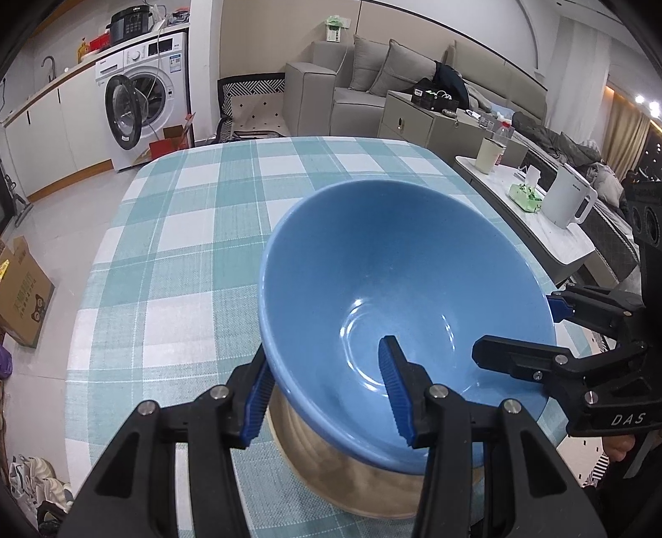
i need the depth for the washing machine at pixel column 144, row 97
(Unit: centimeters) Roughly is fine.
About 87 cm.
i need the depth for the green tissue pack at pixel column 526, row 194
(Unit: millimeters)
About 652 mm.
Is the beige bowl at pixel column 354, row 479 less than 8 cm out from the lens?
Nope.
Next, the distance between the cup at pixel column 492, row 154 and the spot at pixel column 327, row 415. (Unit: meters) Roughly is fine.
About 1.01 m.
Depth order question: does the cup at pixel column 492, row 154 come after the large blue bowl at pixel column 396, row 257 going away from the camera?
Yep.
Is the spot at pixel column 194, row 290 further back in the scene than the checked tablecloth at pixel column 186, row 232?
Nope.
